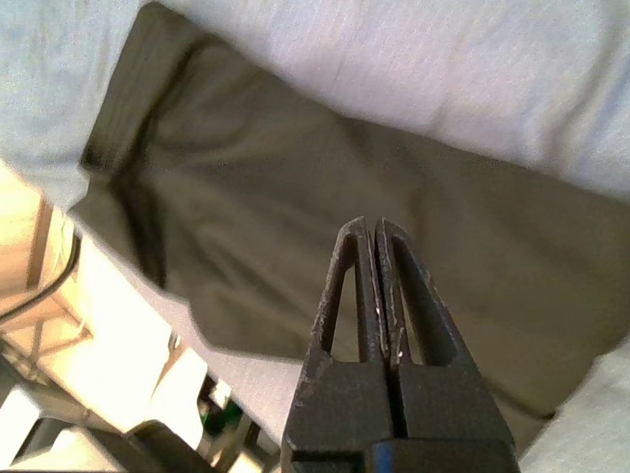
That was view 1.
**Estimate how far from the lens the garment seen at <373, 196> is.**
Around 0.205 metres.

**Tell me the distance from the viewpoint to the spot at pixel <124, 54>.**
Maybe 0.287 metres.

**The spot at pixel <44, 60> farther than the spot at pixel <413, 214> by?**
The spot at pixel <44, 60> is 0.189 metres farther back.

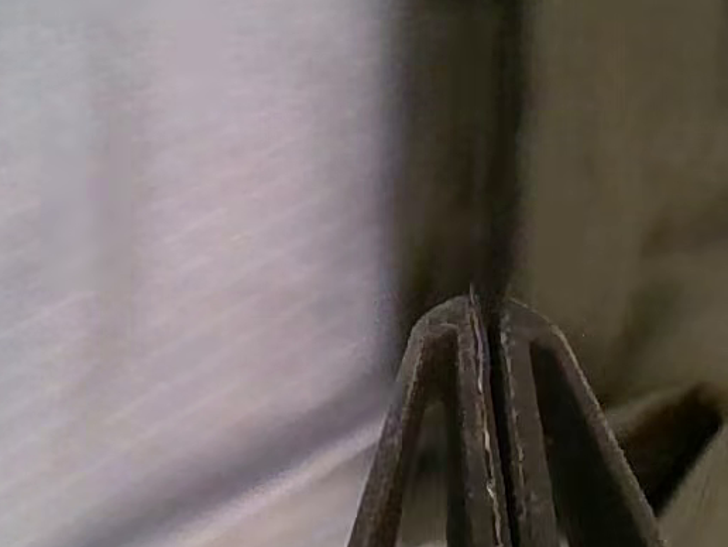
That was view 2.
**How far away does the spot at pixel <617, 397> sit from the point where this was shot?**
The spot at pixel <617, 397> sits about 0.223 metres away.

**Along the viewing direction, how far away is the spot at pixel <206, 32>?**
Estimated at 0.195 metres.

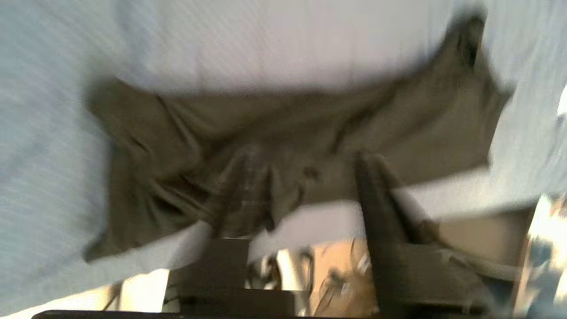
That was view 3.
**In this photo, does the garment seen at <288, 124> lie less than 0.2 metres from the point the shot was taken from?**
No

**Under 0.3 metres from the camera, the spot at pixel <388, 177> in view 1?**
Yes

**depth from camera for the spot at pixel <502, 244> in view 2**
0.200 metres.

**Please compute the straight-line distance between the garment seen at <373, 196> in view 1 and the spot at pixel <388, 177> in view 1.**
About 0.012 metres apart.

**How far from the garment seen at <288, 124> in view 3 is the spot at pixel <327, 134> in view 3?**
They're about 0.052 metres apart.

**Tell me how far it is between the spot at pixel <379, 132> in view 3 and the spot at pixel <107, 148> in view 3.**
I get 0.302 metres.

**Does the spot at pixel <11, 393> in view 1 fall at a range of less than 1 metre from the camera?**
Yes

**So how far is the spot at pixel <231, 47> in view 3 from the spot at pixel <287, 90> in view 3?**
Around 0.071 metres, point to point.

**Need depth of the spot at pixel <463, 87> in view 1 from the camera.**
0.215 metres.

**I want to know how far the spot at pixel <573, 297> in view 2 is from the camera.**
Its depth is about 0.207 metres.

